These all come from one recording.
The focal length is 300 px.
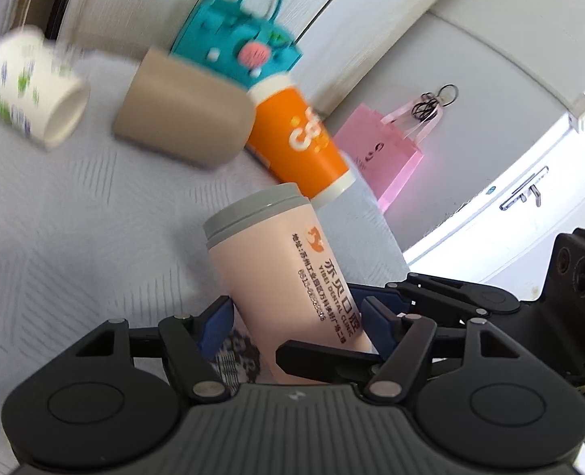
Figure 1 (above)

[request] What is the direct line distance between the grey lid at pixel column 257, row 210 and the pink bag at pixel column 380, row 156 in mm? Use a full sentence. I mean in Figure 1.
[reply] A straight line from the grey lid at pixel column 257, row 210 to the pink bag at pixel column 380, row 156 would be 845 mm long.
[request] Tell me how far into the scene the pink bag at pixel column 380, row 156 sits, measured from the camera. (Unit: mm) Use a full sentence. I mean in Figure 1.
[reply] From the lens, the pink bag at pixel column 380, row 156 is about 888 mm away.
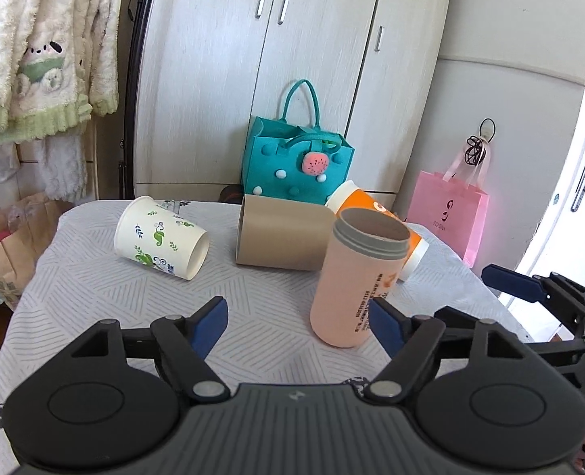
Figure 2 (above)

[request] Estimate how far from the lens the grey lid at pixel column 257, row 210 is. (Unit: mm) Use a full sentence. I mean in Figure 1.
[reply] Measured from the camera, the grey lid at pixel column 257, row 210 is 132 mm away.
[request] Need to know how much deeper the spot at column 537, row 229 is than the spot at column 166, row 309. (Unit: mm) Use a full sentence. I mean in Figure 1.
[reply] Relative to the camera, the spot at column 537, row 229 is deeper than the spot at column 166, row 309 by 968 mm.
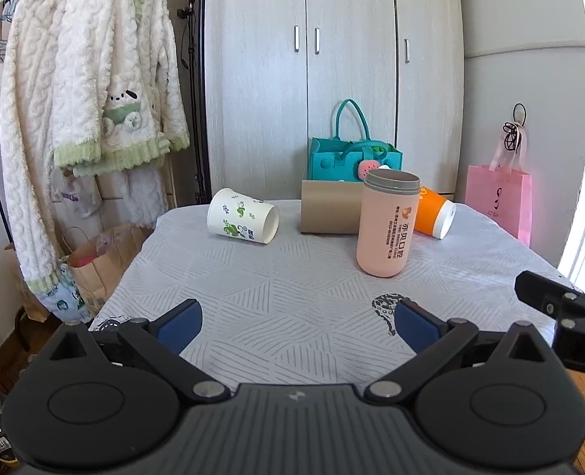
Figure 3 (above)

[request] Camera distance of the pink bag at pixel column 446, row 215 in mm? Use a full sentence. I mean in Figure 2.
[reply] The pink bag at pixel column 446, row 215 has a depth from the camera of 917 mm.
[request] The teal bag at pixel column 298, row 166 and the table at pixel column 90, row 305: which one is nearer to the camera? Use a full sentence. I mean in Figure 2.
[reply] Of the teal bag at pixel column 298, row 166 and the table at pixel column 90, row 305, nearest the camera position is the table.
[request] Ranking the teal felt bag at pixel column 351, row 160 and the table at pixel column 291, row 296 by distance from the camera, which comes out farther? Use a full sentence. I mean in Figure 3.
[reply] Of the teal felt bag at pixel column 351, row 160 and the table at pixel column 291, row 296, the one with the larger depth is the teal felt bag.
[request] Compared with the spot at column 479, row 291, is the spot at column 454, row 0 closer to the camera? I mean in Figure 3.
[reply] Nope
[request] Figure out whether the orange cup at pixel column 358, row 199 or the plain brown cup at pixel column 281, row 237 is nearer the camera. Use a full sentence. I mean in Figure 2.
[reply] Comparing the plain brown cup at pixel column 281, row 237 with the orange cup at pixel column 358, row 199, the nearer to the camera is the plain brown cup.
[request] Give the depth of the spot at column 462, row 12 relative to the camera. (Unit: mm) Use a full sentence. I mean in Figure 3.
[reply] In camera coordinates, the spot at column 462, row 12 has a depth of 879 mm.
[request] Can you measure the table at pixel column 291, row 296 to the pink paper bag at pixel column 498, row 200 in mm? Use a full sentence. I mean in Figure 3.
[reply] In the real scene, the table at pixel column 291, row 296 and the pink paper bag at pixel column 498, row 200 are separated by 932 mm, point to point.
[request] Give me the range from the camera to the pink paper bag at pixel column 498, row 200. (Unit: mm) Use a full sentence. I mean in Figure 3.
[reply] The z-distance from the camera to the pink paper bag at pixel column 498, row 200 is 863 mm.
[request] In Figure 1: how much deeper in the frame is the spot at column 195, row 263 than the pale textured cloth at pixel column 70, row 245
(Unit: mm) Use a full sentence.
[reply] The depth of the spot at column 195, row 263 exceeds that of the pale textured cloth at pixel column 70, row 245 by 53 mm.
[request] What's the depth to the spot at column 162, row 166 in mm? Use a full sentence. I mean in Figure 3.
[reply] The distance between the lens and the spot at column 162, row 166 is 1058 mm.
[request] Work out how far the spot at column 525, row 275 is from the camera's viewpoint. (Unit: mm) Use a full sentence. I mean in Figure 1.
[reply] The spot at column 525, row 275 appears at a camera distance of 1318 mm.
